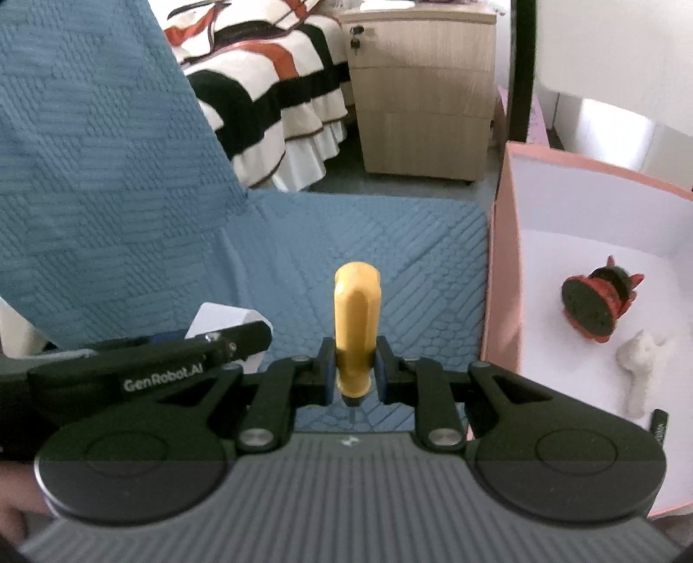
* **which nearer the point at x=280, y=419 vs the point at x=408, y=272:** the point at x=280, y=419
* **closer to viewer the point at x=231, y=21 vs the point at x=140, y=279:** the point at x=140, y=279
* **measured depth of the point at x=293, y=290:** 36.6 centimeters
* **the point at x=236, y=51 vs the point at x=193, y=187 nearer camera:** the point at x=193, y=187
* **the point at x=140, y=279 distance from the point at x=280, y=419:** 36.7 centimeters
